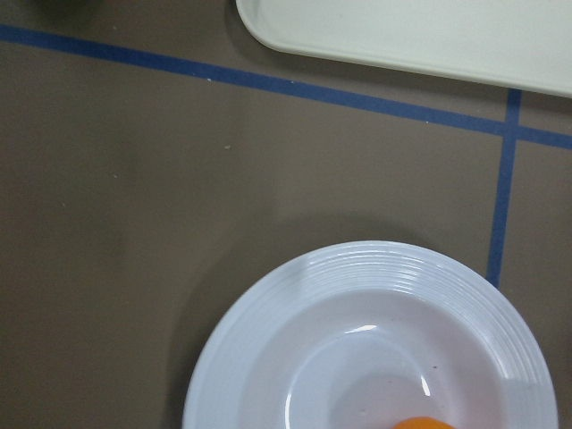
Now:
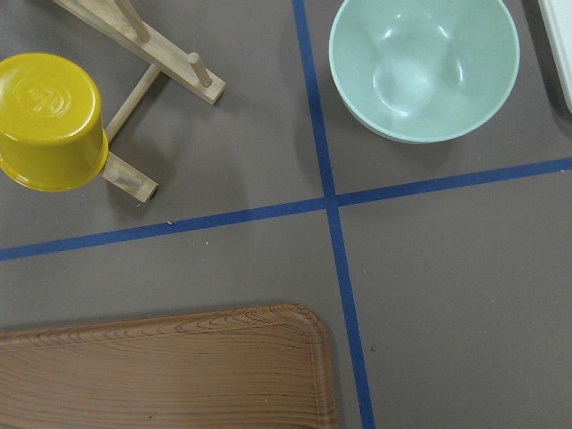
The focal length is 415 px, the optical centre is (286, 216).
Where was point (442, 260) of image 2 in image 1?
[11, 132]
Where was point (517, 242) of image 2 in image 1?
[111, 141]
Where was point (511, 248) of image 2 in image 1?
[101, 146]
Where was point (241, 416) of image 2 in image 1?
out of view
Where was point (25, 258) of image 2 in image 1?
out of view
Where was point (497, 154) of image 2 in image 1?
[128, 28]
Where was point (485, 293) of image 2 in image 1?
[48, 188]
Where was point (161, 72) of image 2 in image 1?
out of view
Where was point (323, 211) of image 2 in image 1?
out of view
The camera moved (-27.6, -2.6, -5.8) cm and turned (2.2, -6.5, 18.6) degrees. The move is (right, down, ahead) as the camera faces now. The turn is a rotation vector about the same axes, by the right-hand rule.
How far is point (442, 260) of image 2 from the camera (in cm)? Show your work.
Match in image 1: (11, 132)
Lens distortion: small
Without the rotation = (11, 132) rotated by (-2.2, 6.5, -18.6) degrees = (66, 231)
Disparity in x = 66 − 442 = -376 px
Pixels from centre = 66 − 286 = -220 px
Depth = (focal length × move right − pixels from centre × move ahead) / disparity = (415 × (-27.6) − (-220) × (-5.8)) / (-376) = (-11454 − 1276) / (-376) = -12730 / (-376) = 33.9 cm
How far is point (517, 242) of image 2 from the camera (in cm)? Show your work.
Match in image 1: (111, 141)
Lens distortion: small
Without the rotation = (111, 141) rotated by (-2.2, 6.5, -18.6) degrees = (153, 209)
Disparity in x = 153 − 517 = -364 px
Pixels from centre = 153 − 286 = -133 px
Depth = (focal length × move right − pixels from centre × move ahead) / disparity = (415 × (-27.6) − (-133) × (-5.8)) / (-364) = (-11454 − 771.4) / (-364) = -12225.4 / (-364) = 33.6 cm
